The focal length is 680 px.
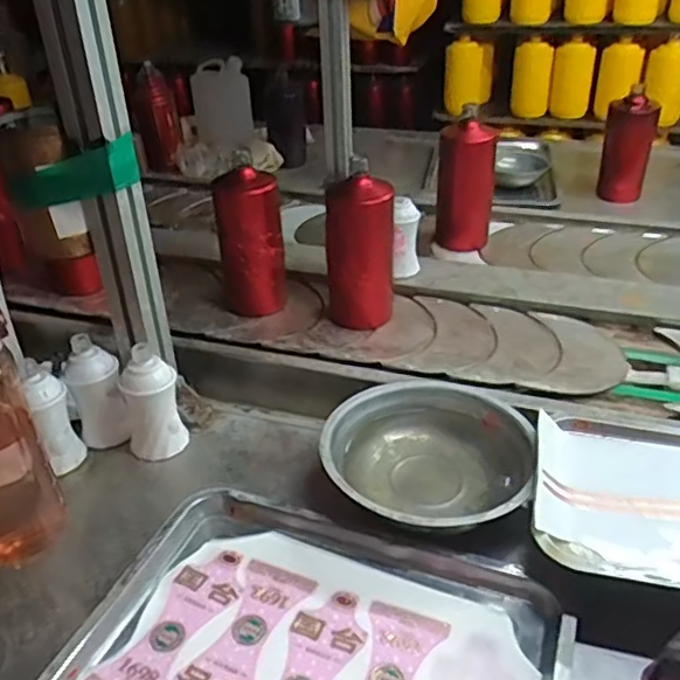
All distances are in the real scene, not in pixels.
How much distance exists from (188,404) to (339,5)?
76.7 cm

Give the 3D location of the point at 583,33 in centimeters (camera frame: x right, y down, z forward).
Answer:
(59.1, -74.4, 164.6)

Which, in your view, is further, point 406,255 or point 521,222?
point 521,222

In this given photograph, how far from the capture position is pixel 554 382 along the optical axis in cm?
75.1

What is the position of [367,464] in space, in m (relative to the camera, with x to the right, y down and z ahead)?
(0.027, 0.121, 0.657)

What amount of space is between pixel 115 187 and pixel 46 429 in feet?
0.805

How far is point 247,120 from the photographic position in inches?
60.93

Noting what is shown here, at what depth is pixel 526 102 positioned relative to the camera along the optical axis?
1.751 m

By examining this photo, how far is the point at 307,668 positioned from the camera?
49.6 cm

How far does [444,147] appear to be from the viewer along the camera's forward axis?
101.8cm

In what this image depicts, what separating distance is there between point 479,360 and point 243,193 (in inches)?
13.79

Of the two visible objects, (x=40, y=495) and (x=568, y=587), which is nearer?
(x=568, y=587)

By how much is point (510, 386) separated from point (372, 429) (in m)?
0.178

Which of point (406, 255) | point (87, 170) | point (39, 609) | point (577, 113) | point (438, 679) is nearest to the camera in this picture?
point (438, 679)

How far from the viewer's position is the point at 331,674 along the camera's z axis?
49.1cm

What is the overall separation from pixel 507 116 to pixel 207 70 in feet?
2.329

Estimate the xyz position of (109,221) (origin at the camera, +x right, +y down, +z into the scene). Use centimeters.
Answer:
(-21.5, -11.1, 63.3)

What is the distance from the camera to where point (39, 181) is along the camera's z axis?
2.003ft

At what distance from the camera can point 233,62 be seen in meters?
1.486

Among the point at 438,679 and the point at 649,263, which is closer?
the point at 438,679

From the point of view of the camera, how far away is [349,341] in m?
0.844

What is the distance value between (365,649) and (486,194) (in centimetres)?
73.4

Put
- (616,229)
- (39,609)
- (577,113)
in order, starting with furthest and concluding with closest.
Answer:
(577,113), (616,229), (39,609)
